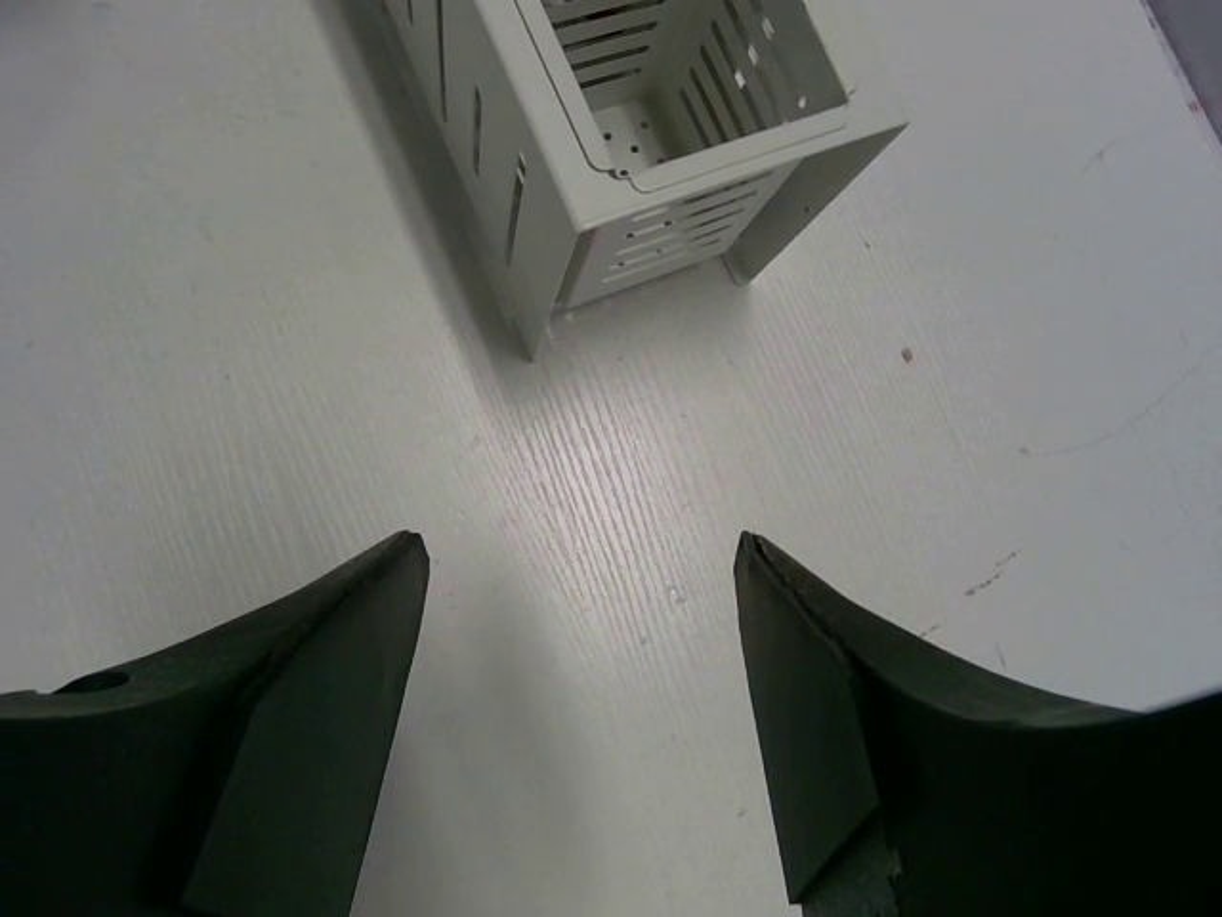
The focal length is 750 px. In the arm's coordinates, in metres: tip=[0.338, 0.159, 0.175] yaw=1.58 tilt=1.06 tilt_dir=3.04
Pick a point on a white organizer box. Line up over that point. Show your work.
White organizer box: pixel (634, 142)
Where the gripper would land: (518, 573)
Gap right in the image ≈ 0.041 m
Gap up in the image ≈ 0.177 m
Image right, in the arm's axes = (cos(yaw), sin(yaw)) = (cos(1.58), sin(1.58)) = (-0.009, 1.000)
Image up, in the arm's axes = (-sin(yaw), cos(yaw)) = (-1.000, -0.009)
Move = gap right * image right + gap up * image up = 0.041 * (-0.009, 1.000) + 0.177 * (-1.000, -0.009) = (-0.177, 0.039) m
New position = tip + move = (0.338, 0.159) + (-0.177, 0.039) = (0.161, 0.198) m
Distance to move = sqrt((-0.177)^2 + 0.039^2) = 0.181 m
Lined up before moving (within 0.02 m)? 0.181 >= 0.02, so no
